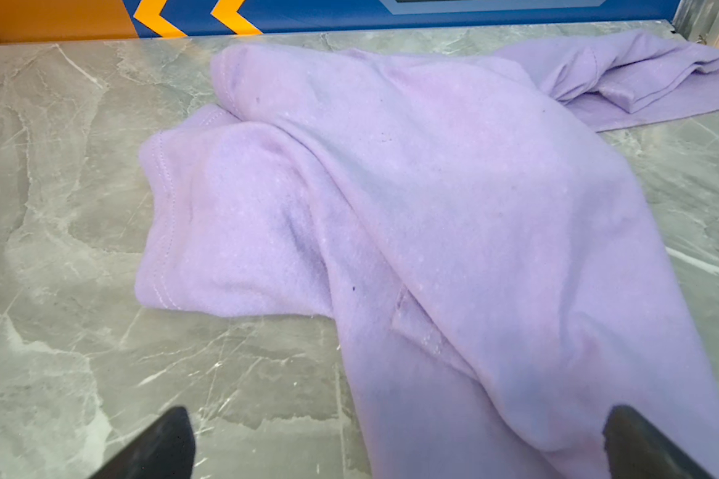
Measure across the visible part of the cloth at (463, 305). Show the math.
True size: about 21.2 cm
Endpoints: (194, 310), (683, 301)
Size in the image = sqrt((683 - 194)^2 + (310 - 301)^2) = 489 px
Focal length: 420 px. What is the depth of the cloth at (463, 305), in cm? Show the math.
Depth = focal length * true size / size in the image = 420 * 21.2 / 489 = 18.2 cm
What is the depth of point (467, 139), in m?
0.214
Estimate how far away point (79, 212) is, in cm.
25.7
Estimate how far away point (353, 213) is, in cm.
18.0
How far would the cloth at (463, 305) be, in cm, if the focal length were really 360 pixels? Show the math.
Depth = focal length * true size / size in the image = 360 * 21.2 / 489 = 15.6 cm
